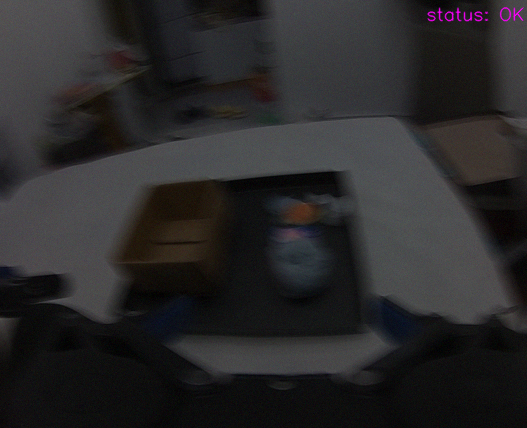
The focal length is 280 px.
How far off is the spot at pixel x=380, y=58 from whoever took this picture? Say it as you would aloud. One hundred forty-two centimetres.
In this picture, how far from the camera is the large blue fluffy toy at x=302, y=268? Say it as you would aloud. Thirty-eight centimetres.
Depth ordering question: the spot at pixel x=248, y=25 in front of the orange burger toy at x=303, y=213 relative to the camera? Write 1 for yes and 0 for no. 0
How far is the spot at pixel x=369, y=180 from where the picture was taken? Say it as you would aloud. Fifty-nine centimetres.
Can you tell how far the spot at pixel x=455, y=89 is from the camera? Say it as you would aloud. Seventy-two centimetres.
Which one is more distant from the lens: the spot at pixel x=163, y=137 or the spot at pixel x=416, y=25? The spot at pixel x=163, y=137.
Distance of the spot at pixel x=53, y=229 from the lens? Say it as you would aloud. Sixty-eight centimetres.
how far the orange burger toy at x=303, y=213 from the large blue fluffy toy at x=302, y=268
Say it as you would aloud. Fourteen centimetres.
